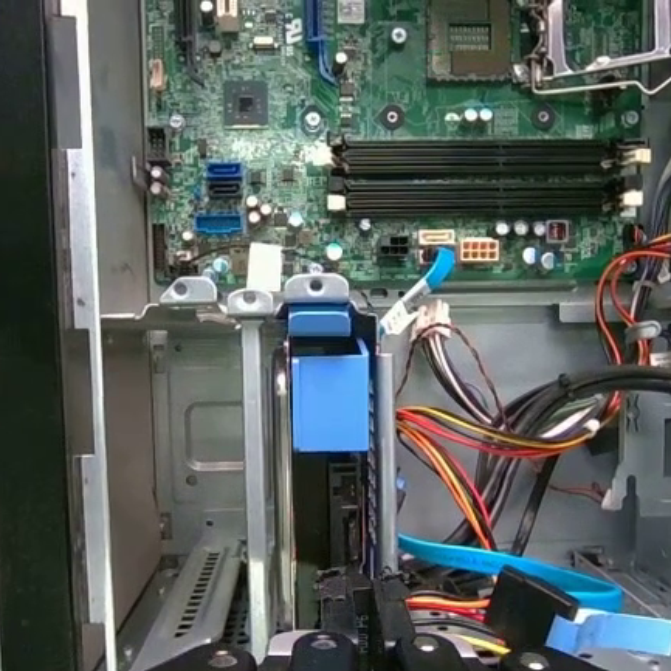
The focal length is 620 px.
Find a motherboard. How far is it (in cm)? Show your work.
Pixel: (360, 135)
Endpoints: (147, 144), (639, 144)
Apparent size = 639 − 147 = 492 px
Real size ≈ 23.7 cm
Distance from the camera = focal length × real size ÷ apparent size = 620 × 23.7 ÷ 492 = 29.9 cm
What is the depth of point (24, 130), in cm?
14.5
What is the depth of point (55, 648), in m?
0.153
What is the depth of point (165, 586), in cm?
28.0
